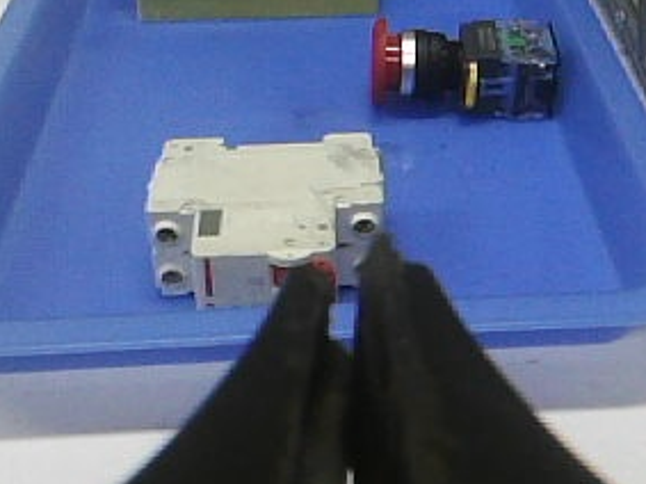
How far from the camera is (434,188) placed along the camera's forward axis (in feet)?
1.390

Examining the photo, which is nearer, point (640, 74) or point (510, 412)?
point (510, 412)

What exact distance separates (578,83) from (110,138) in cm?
19.1

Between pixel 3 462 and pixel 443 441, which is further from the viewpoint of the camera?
pixel 3 462

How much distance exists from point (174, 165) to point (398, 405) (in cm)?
29.4

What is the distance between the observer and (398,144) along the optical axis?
448mm

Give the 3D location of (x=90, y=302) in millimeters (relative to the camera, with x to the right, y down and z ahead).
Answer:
(-77, 19, 380)

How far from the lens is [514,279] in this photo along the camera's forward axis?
381 mm

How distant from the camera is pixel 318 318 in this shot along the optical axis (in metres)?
0.112

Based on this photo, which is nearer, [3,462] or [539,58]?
[3,462]

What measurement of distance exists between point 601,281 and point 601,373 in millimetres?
39

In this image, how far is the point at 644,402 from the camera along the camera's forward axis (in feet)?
1.115

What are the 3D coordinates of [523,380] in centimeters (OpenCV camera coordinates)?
(6.1, 4.2, 34.8)

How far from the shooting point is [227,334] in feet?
1.079

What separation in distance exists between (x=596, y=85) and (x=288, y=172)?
13.6 centimetres

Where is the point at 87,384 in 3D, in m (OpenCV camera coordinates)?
(-0.071, 0.042, 0.353)

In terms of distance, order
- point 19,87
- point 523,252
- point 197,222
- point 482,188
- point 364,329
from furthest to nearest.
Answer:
point 19,87
point 482,188
point 523,252
point 197,222
point 364,329

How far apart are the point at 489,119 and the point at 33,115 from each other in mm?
188

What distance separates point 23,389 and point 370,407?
26.7 centimetres

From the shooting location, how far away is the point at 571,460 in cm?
8.3

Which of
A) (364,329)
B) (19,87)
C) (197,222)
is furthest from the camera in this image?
(19,87)

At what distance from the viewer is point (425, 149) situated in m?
0.444

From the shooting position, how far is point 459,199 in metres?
0.416
